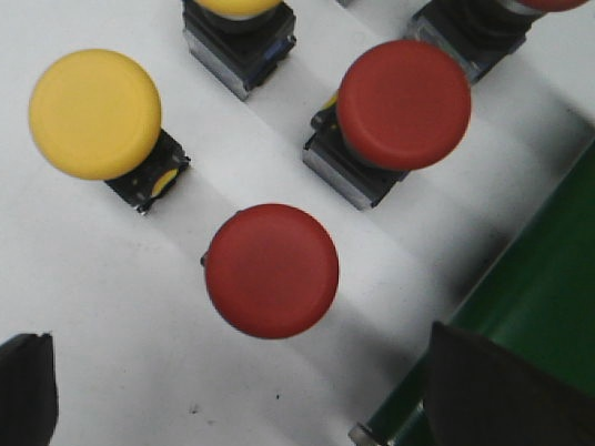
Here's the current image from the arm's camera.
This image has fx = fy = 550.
- What translation, sideways and vertical only, points the jaws at the red button at (270,260)?
- 0.9 cm to the right / 1.3 cm up
- how far is the red button at (270,260) in front of gripper along the direction its pointing
- approximately 4.5 cm
